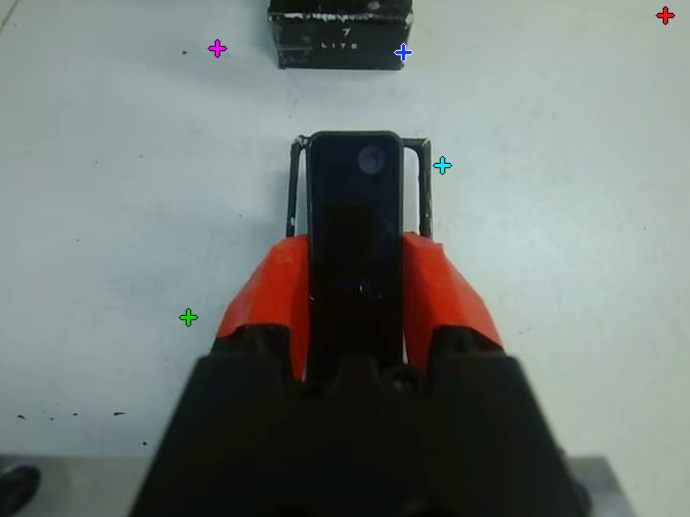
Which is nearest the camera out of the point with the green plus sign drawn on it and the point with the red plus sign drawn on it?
The point with the green plus sign drawn on it

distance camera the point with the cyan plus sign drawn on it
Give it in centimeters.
14 centimeters

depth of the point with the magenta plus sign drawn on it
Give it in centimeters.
16 centimeters

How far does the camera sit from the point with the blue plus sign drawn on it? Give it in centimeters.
15 centimeters

